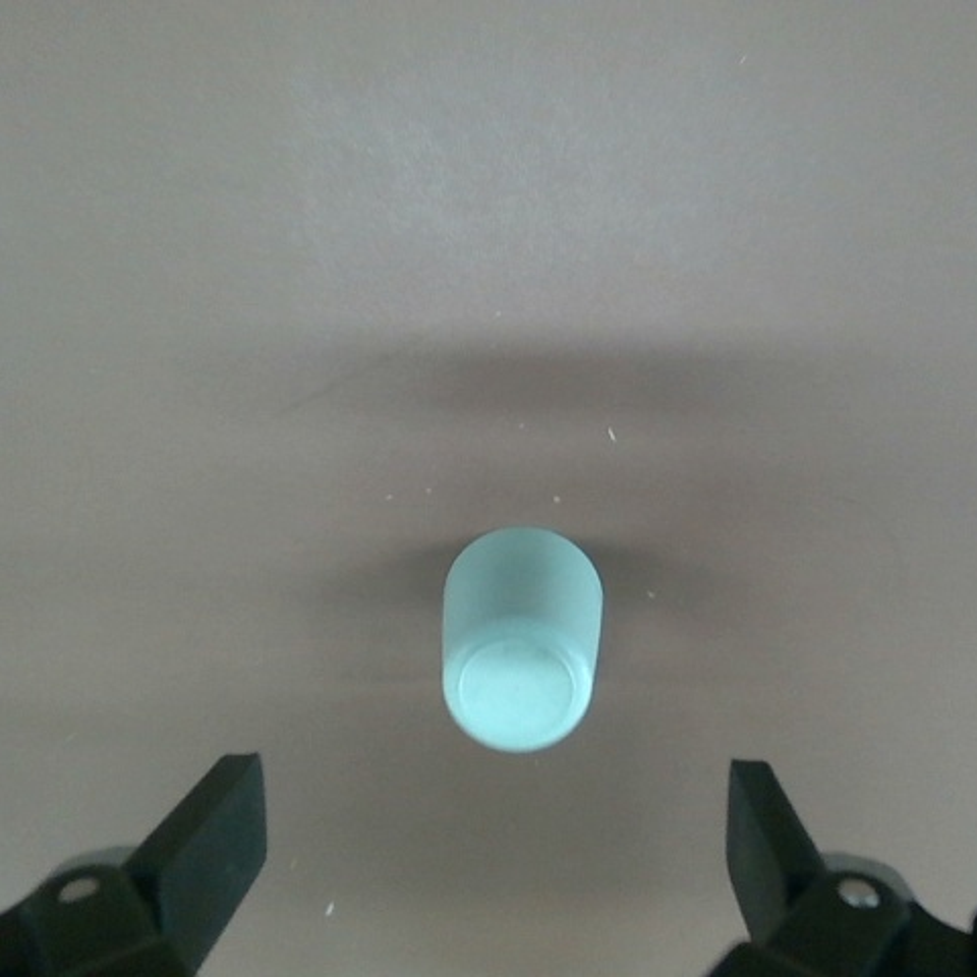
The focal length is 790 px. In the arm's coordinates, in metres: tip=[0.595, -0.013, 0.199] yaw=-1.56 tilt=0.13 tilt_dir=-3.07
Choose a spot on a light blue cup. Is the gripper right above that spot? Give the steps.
Light blue cup: pixel (522, 595)
Going straight down, the gripper lands at: (524, 513)
Gap right in the picture ≈ 0.000 m
Gap up in the picture ≈ -0.017 m
Picture right, in the arm's axes = (cos(yaw), sin(yaw)) = (cos(-1.56), sin(-1.56)) = (0.011, -1.000)
Picture up, in the arm's axes = (-sin(yaw), cos(yaw)) = (1.000, 0.011)
Move = gap right · picture right + gap up · picture up = 0.000 · (0.011, -1.000) + (-0.017) · (1.000, 0.011) = (-0.017, 0.000) m
Goal = tip + move = (0.595, -0.013) + (-0.017, 0.000) = (0.578, -0.013) m
Distance to move = √((-0.017)² + 0.000²) = 0.017 m
Lined up (within 0.02 m)? 0.017 < 0.02, so yes
